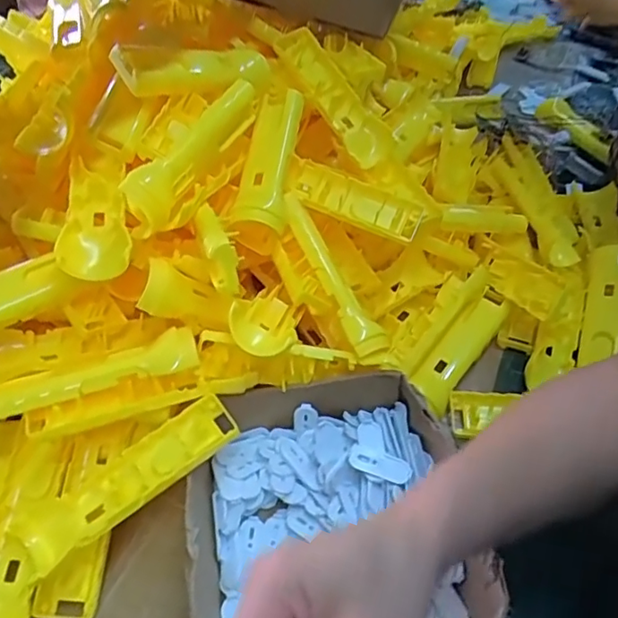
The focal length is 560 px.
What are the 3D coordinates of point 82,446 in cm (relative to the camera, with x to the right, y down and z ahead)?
(-18.0, 10.9, 44.7)

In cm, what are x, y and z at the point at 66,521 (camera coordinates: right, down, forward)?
(-16.9, 14.9, 39.3)

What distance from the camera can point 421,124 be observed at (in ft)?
2.31

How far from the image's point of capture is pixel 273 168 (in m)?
0.50

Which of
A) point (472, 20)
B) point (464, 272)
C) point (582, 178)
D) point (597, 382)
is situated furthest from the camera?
point (472, 20)

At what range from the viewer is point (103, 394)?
1.323 feet

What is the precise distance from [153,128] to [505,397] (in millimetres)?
380

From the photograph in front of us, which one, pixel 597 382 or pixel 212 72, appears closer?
pixel 597 382

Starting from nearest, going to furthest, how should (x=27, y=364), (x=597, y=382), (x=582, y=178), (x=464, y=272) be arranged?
(x=597, y=382)
(x=27, y=364)
(x=464, y=272)
(x=582, y=178)

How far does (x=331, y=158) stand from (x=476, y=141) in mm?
194

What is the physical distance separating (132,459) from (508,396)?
32.3 centimetres

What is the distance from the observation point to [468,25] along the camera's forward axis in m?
0.91

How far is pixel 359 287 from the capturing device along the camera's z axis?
547 mm

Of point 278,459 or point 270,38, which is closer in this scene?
point 278,459

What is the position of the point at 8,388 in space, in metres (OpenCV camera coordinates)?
(-0.218, 0.057, 0.408)

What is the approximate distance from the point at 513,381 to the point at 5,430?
460mm

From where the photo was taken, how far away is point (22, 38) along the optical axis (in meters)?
0.56

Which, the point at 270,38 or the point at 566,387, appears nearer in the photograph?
the point at 566,387

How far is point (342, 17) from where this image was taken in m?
0.58

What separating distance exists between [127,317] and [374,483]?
24.2cm

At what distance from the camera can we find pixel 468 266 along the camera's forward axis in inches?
23.73

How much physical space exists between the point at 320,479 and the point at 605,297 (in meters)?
0.34

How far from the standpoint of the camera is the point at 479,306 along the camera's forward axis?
0.56 metres
